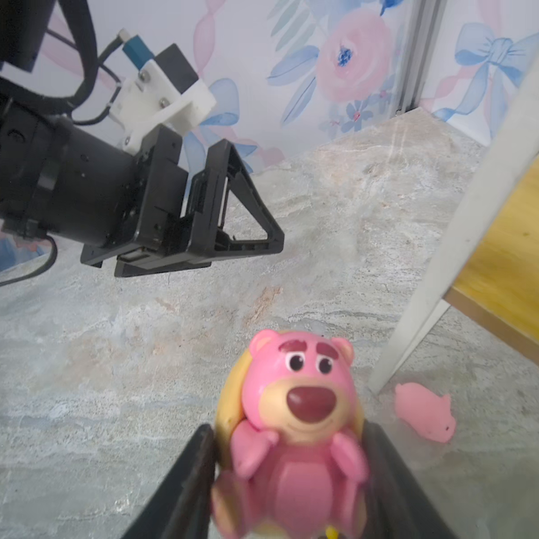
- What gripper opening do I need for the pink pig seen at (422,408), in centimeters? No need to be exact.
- The real width of the pink pig seen at (422,408) is roughly 3 centimeters.
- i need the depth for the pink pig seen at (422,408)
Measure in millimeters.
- From where the picture was taken, the pink pig seen at (422,408) is about 232 millimeters away.
